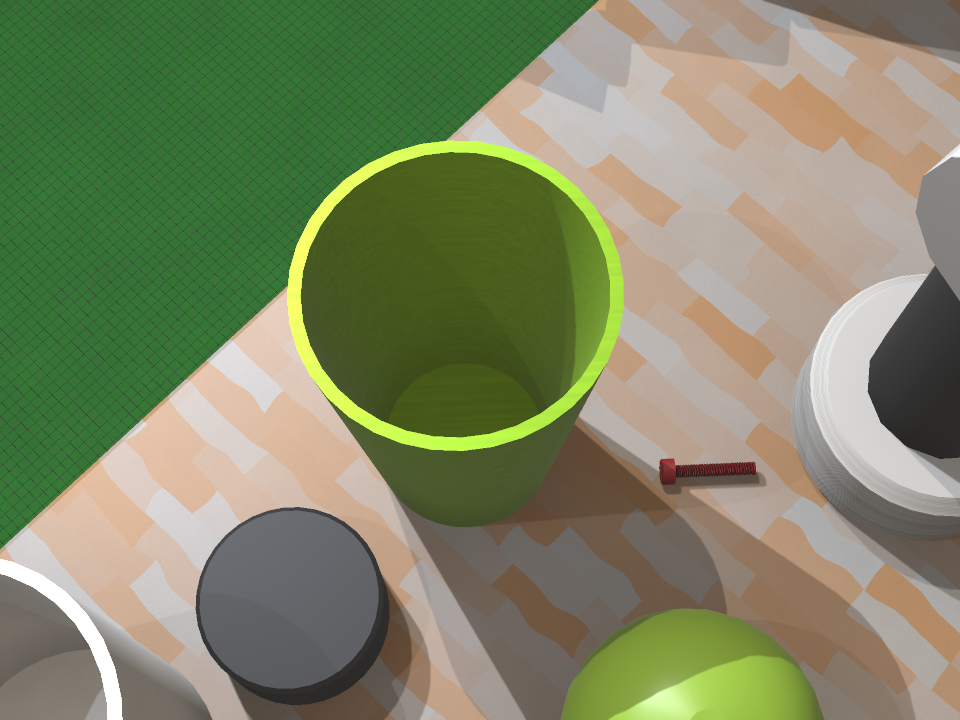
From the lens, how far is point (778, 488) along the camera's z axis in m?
0.42

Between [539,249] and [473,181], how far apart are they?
1.04 inches

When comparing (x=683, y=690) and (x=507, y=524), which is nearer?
(x=683, y=690)

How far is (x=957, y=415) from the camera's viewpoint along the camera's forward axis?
354 mm

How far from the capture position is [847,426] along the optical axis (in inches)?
15.22

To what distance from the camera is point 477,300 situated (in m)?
0.39

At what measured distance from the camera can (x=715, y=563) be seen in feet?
1.34

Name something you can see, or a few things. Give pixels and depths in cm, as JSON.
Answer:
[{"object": "bolt", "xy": [701, 470], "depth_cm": 41.3}]

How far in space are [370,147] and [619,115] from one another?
89.4 cm

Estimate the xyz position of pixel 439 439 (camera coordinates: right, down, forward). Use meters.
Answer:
(-0.009, 0.017, 0.304)

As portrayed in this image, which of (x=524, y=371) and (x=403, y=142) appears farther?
(x=403, y=142)

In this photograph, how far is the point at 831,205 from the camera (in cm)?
44.8

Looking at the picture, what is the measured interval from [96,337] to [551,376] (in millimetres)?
947

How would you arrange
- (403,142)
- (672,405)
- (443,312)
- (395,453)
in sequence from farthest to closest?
(403,142) > (672,405) > (443,312) > (395,453)

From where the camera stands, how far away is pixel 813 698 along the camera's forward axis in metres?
0.35

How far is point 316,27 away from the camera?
54.32 inches

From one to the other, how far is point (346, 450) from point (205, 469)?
4.2 centimetres

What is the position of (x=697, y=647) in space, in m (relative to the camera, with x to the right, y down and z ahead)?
(0.052, 0.069, 0.344)
